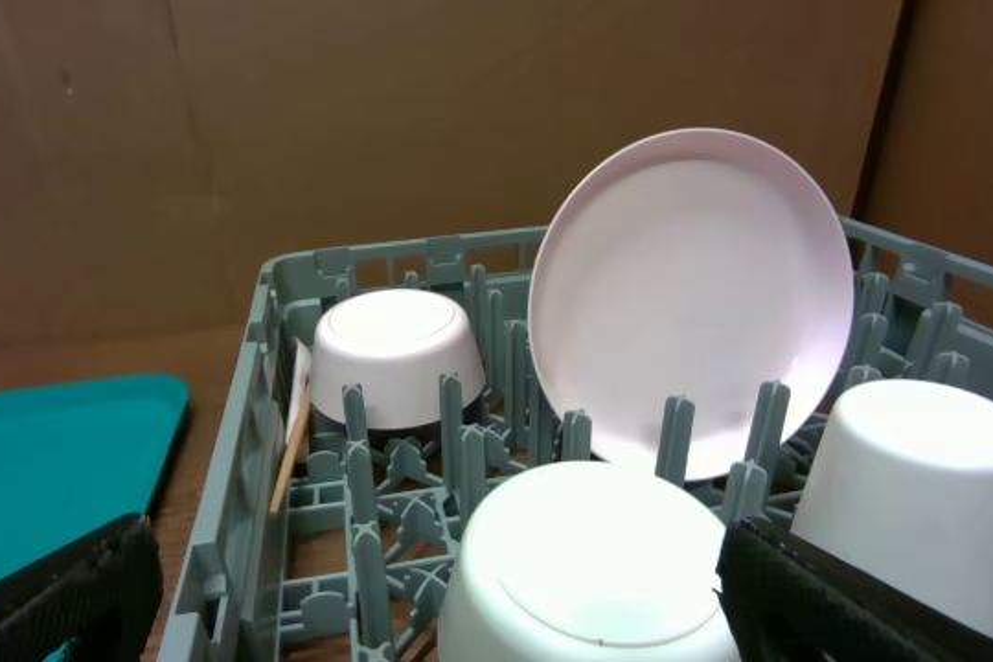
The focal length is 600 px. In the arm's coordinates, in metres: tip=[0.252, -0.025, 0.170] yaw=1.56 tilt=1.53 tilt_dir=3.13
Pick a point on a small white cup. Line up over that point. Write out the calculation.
Small white cup: at (916, 499)
Where the gripper would land: below the picture
Offset right in the picture ~ 0.159 m
Offset up in the picture ~ 0.086 m
Picture right, in the arm's axes = (cos(yaw), sin(yaw)) = (cos(1.56), sin(1.56)) = (0.011, 1.000)
Picture up, in the arm's axes = (-sin(yaw), cos(yaw)) = (-1.000, 0.011)
Move = offset right * picture right + offset up * picture up = 0.159 * (0.011, 1.000) + 0.086 * (-1.000, 0.011) = (-0.084, 0.160) m
Goal = tip + move = (0.252, -0.025) + (-0.084, 0.160) = (0.168, 0.135) m
Distance to move = sqrt((-0.084)**2 + 0.160**2) = 0.181 m
Lined up before moving (within 0.02 m)? 0.181 >= 0.02, so no
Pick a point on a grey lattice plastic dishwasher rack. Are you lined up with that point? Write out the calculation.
Grey lattice plastic dishwasher rack: at (251, 613)
Where the gripper would land: below the picture
Offset right in the picture ~ -0.080 m
Offset up in the picture ~ 0.087 m
Picture right, in the arm's axes = (cos(yaw), sin(yaw)) = (cos(1.56), sin(1.56)) = (0.011, 1.000)
Picture up, in the arm's axes = (-sin(yaw), cos(yaw)) = (-1.000, 0.011)
Move = offset right * picture right + offset up * picture up = -0.080 * (0.011, 1.000) + 0.087 * (-1.000, 0.011) = (-0.088, -0.079) m
Goal = tip + move = (0.252, -0.025) + (-0.088, -0.079) = (0.164, -0.104) m
Distance to move = sqrt((-0.088)**2 + (-0.079)**2) = 0.118 m
Lined up (within 0.02 m)? 0.118 >= 0.02, so no
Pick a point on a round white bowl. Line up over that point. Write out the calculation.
Round white bowl: at (394, 337)
Where the gripper would land: below the picture
Offset right in the picture ~ -0.032 m
Offset up in the picture ~ 0.242 m
Picture right, in the arm's axes = (cos(yaw), sin(yaw)) = (cos(1.56), sin(1.56)) = (0.011, 1.000)
Picture up, in the arm's axes = (-sin(yaw), cos(yaw)) = (-1.000, 0.011)
Move = offset right * picture right + offset up * picture up = -0.032 * (0.011, 1.000) + 0.242 * (-1.000, 0.011) = (-0.242, -0.029) m
Goal = tip + move = (0.252, -0.025) + (-0.242, -0.029) = (0.010, -0.054) m
Distance to move = sqrt((-0.242)**2 + (-0.029)**2) = 0.244 m
Lined up before moving (within 0.02 m)? 0.244 >= 0.02, so no
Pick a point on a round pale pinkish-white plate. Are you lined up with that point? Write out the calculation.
Round pale pinkish-white plate: at (692, 304)
Where the gripper would land: below the picture
Offset right in the picture ~ 0.135 m
Offset up in the picture ~ 0.229 m
Picture right, in the arm's axes = (cos(yaw), sin(yaw)) = (cos(1.56), sin(1.56)) = (0.011, 1.000)
Picture up, in the arm's axes = (-sin(yaw), cos(yaw)) = (-1.000, 0.011)
Move = offset right * picture right + offset up * picture up = 0.135 * (0.011, 1.000) + 0.229 * (-1.000, 0.011) = (-0.228, 0.138) m
Goal = tip + move = (0.252, -0.025) + (-0.228, 0.138) = (0.024, 0.113) m
Distance to move = sqrt((-0.228)**2 + 0.138**2) = 0.267 m
Lined up (within 0.02 m)? 0.267 >= 0.02, so no
